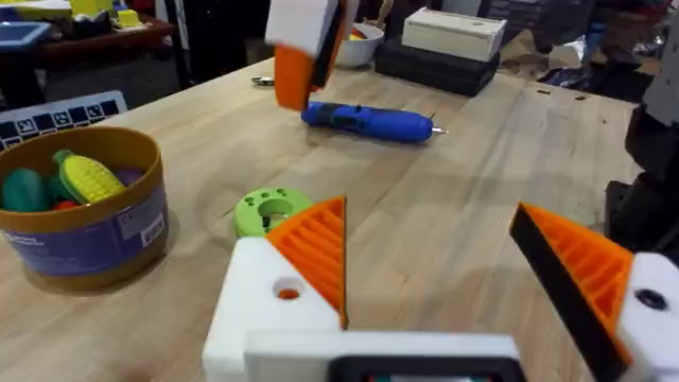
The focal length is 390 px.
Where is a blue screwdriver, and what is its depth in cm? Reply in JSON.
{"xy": [383, 123], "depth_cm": 58.0}
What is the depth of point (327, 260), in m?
0.156
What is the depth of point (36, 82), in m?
1.309
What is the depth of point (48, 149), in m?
0.369
